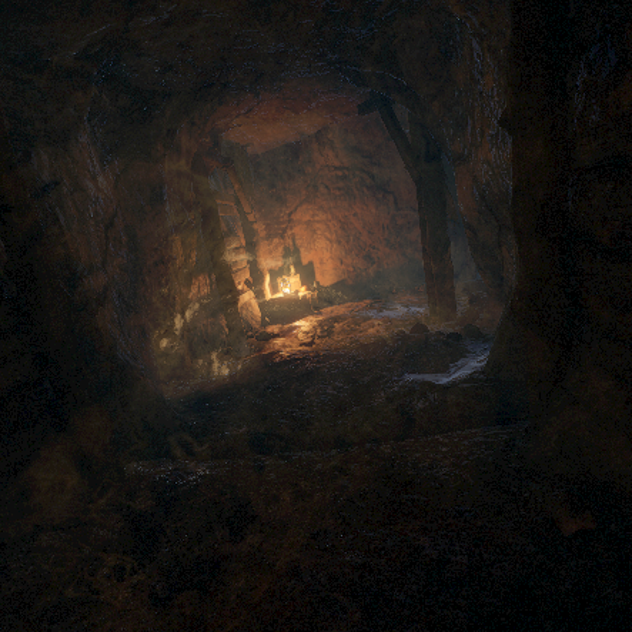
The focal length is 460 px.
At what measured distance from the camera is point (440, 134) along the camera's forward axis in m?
7.97

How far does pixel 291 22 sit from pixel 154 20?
162 centimetres

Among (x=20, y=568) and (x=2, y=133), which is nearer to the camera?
(x=20, y=568)

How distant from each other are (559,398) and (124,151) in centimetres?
664

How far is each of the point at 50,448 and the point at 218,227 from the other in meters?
5.80

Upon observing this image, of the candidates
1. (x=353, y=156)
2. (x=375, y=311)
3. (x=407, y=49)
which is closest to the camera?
(x=407, y=49)

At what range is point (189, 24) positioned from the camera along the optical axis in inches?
215

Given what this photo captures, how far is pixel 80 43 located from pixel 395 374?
17.4ft

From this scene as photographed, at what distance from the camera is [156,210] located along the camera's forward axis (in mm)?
7691

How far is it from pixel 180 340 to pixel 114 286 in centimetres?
250

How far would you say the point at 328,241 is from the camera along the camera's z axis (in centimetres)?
1363

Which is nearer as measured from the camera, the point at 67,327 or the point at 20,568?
the point at 20,568

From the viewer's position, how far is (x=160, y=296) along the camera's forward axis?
7.92 meters

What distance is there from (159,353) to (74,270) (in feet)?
10.2

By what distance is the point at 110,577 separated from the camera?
10.3 feet

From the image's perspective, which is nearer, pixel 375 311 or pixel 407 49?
pixel 407 49

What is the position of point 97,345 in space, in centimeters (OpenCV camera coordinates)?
(-253, 35, 519)

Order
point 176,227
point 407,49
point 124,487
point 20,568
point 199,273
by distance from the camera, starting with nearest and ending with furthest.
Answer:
point 20,568 < point 124,487 < point 407,49 < point 176,227 < point 199,273

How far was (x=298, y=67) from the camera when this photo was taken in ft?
23.9

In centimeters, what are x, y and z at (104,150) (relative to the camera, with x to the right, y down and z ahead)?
(-296, -229, 657)

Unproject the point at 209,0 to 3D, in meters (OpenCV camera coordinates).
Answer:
(-1.11, -3.20, 5.02)

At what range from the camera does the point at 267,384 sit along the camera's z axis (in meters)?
6.95

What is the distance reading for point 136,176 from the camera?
729cm
